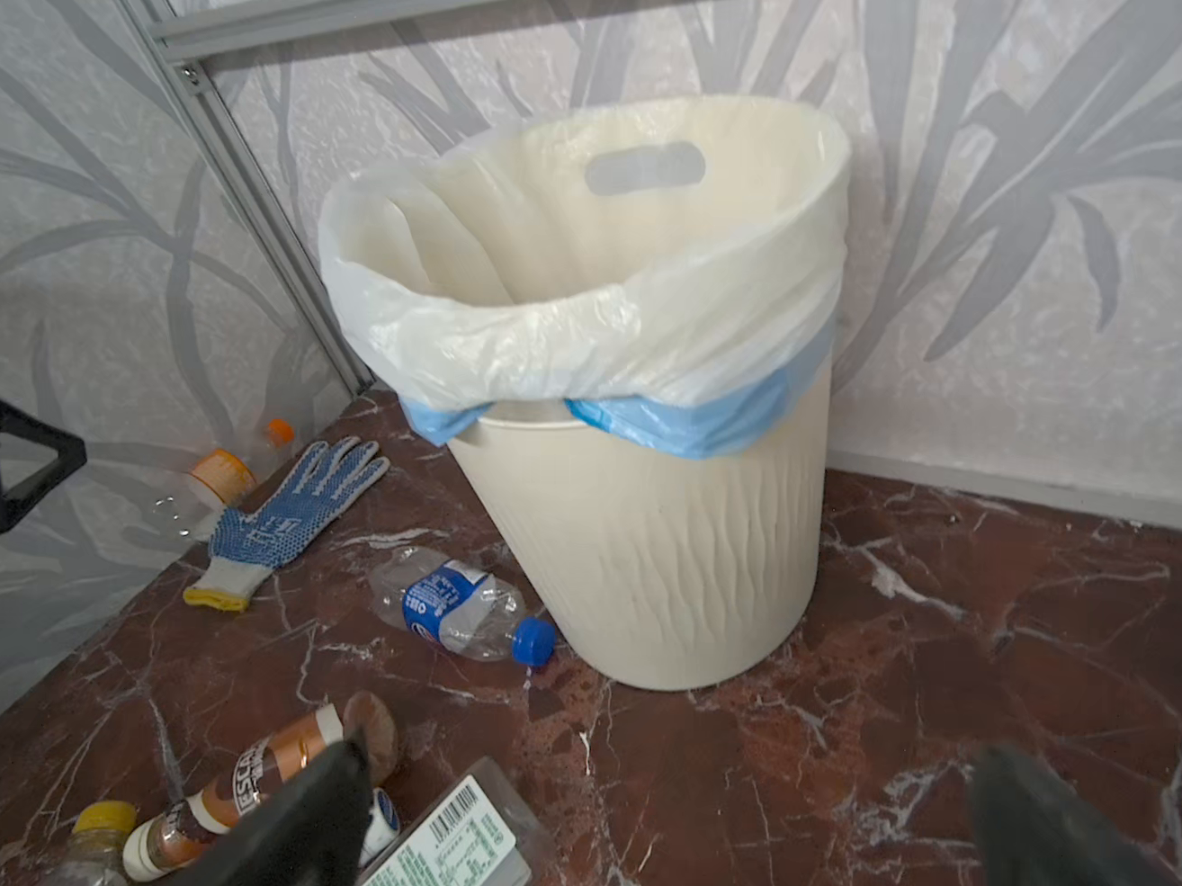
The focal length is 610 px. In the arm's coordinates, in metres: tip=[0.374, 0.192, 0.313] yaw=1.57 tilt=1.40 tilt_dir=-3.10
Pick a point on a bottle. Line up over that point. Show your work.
Bottle: at (447, 601)
Going straight down, the gripper lands: below the picture
Error right in the picture ≈ -0.212 m
Error up in the picture ≈ 0.250 m
Picture right, in the arm's axes = (cos(yaw), sin(yaw)) = (cos(1.57), sin(1.57)) = (0.001, 1.000)
Picture up, in the arm's axes = (-sin(yaw), cos(yaw)) = (-1.000, 0.001)
Move = error right × picture right + error up × picture up = -0.212 × (0.001, 1.000) + 0.250 × (-1.000, 0.001) = (-0.250, -0.212) m
New position = tip + move = (0.374, 0.192) + (-0.250, -0.212) = (0.124, -0.020) m
Distance to move = √((-0.250)² + (-0.212)²) = 0.328 m
Already lined up (within 0.02 m)? 0.328 ≥ 0.02, so no
